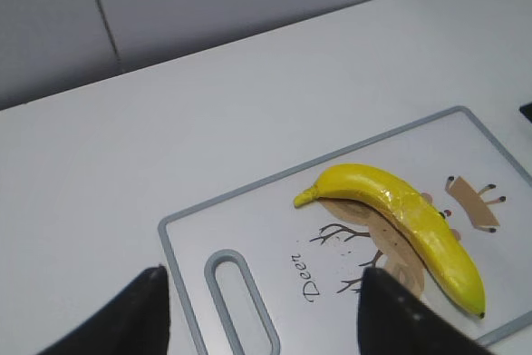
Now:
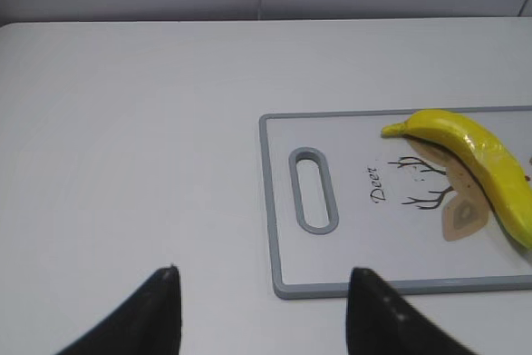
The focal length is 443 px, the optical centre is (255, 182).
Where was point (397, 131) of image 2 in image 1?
[310, 198]
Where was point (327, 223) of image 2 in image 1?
[269, 351]
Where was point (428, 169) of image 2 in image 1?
[351, 235]
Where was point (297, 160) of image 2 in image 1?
[214, 269]
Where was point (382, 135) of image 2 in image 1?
[295, 206]
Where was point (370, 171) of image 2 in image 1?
[294, 259]
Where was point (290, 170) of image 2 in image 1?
[210, 290]
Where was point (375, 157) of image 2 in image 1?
[295, 238]
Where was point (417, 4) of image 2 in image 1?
[283, 6]
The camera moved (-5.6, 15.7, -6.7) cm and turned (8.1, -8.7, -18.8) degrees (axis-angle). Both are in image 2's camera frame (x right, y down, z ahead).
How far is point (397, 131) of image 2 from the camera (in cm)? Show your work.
Same point in image 1: (310, 198)
Lens distortion: small
Corrected for the turn = (310, 198) rotated by (-8.1, 8.7, 18.8) degrees = (362, 291)
Parallax in y = 291 - 131 = 160 px
Pixels from centre = 291 - 182 = 109 px
Depth = (focal length × move down - pixels from centre × move ahead) / parallax = (443 × 15.7 - 109 × (-6.7)) / 160 = (6955.1 - (-730.3)) / 160 = 7685.4 / 160 = 48.0 cm
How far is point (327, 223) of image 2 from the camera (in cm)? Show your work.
Same point in image 1: (269, 351)
Lens distortion: small
Corrected for the turn = (269, 351) rotated by (-8.1, 8.7, 18.8) degrees = (269, 434)
Parallax in y = 434 - 223 = 211 px
Pixels from centre = 434 - 182 = 252 px
Depth = (focal length × move down - pixels from centre × move ahead) / parallax = (443 × 15.7 - 252 × (-6.7)) / 211 = (6955.1 - (-1688.4)) / 211 = 8643.5 / 211 = 41.0 cm
